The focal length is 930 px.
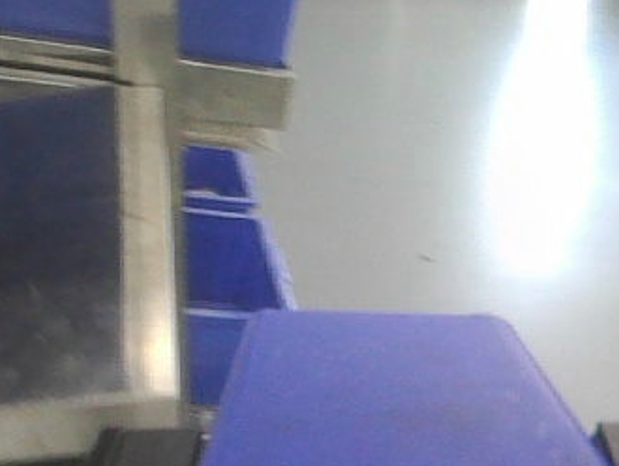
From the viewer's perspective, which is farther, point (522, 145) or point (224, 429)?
point (522, 145)

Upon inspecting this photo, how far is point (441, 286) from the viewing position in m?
2.529

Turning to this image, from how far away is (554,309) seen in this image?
2.497 metres

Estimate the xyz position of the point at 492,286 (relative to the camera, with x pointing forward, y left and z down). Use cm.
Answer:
(253.8, -50.5, 14.8)

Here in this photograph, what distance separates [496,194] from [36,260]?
8.529 feet

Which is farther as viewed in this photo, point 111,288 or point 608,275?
point 608,275

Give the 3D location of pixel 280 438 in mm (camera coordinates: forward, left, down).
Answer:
(92, 3, 20)

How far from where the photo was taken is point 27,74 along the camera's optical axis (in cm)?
93.3

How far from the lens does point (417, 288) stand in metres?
2.539

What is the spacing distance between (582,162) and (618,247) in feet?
2.073

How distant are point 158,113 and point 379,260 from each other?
1846mm

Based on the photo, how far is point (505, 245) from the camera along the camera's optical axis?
2.751 meters

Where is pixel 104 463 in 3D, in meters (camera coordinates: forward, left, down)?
(0.102, 0.022, 0.024)

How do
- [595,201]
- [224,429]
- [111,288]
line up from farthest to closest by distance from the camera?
[595,201], [111,288], [224,429]

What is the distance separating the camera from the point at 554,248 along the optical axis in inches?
108.48

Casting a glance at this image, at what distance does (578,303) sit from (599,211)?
0.615m

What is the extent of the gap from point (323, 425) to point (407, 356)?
2.0 cm

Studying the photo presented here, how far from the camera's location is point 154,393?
0.508 metres

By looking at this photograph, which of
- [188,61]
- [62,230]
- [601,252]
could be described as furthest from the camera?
[601,252]

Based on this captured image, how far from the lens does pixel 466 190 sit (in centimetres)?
309.9

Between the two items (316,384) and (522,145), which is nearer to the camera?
(316,384)

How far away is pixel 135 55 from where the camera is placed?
921 millimetres

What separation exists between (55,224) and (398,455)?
61.6 centimetres
